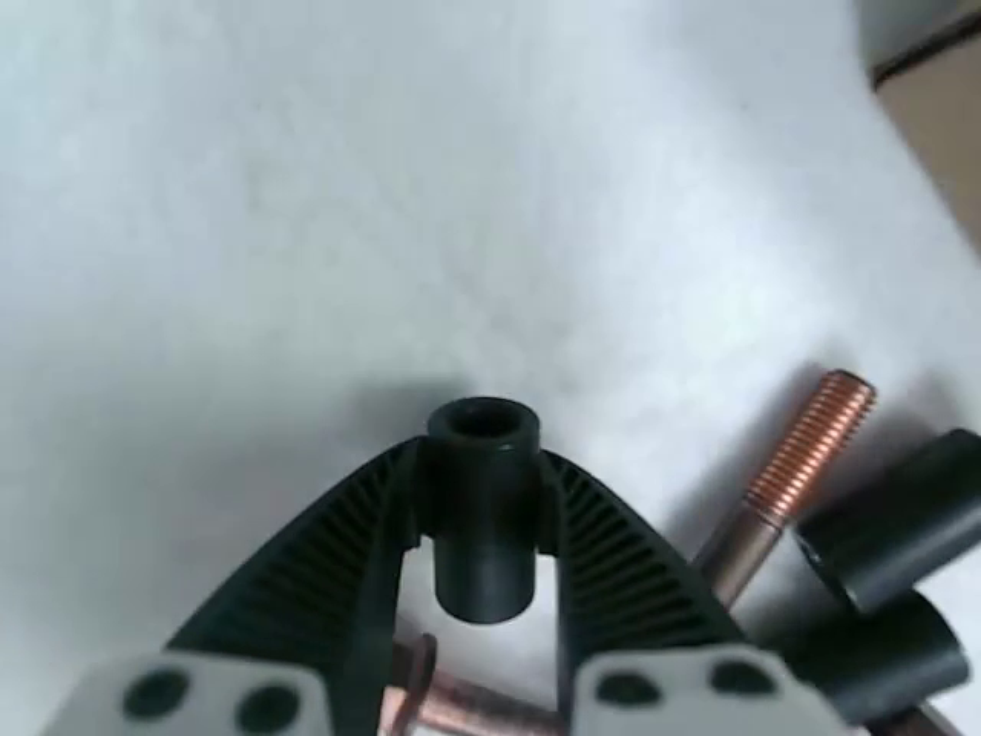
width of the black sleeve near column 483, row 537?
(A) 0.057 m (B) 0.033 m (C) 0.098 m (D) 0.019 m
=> D
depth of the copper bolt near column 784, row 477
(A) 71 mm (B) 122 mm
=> B
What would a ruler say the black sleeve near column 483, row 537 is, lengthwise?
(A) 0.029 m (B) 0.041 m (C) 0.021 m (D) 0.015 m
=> B
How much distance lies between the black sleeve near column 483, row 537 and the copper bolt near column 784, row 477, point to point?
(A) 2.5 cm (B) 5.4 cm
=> B
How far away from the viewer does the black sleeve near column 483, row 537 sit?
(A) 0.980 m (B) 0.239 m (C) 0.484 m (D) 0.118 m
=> D
